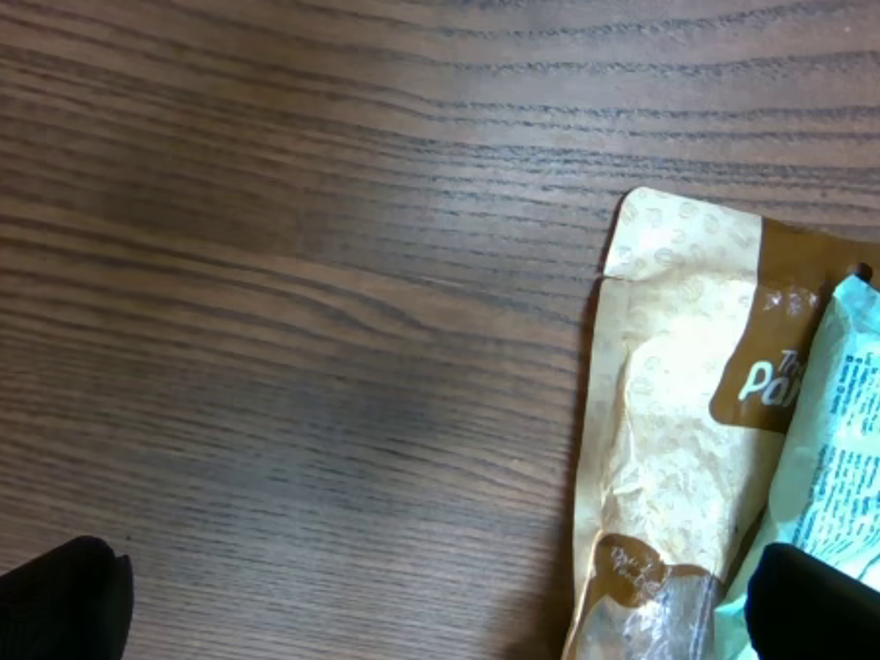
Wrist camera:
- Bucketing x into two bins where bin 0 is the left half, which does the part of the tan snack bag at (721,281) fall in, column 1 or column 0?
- Column 1
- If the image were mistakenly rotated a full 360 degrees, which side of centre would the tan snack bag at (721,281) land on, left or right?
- Right
